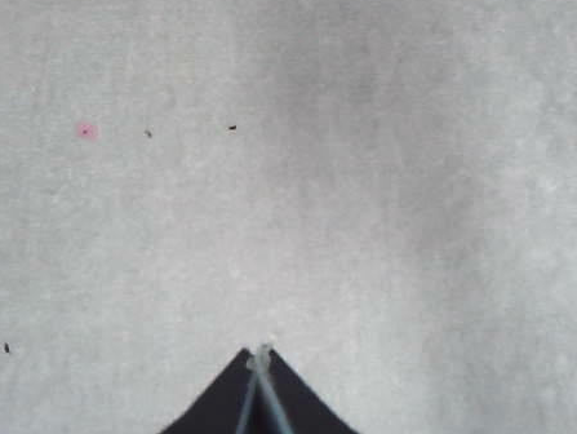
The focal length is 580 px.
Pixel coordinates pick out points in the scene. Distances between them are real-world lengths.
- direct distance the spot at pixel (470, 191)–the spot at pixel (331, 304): 5 inches
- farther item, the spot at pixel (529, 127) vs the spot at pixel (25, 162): the spot at pixel (529, 127)
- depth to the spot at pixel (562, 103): 17 inches
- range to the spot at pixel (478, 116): 17 inches
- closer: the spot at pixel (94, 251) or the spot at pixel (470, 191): the spot at pixel (94, 251)
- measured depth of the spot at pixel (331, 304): 15 inches
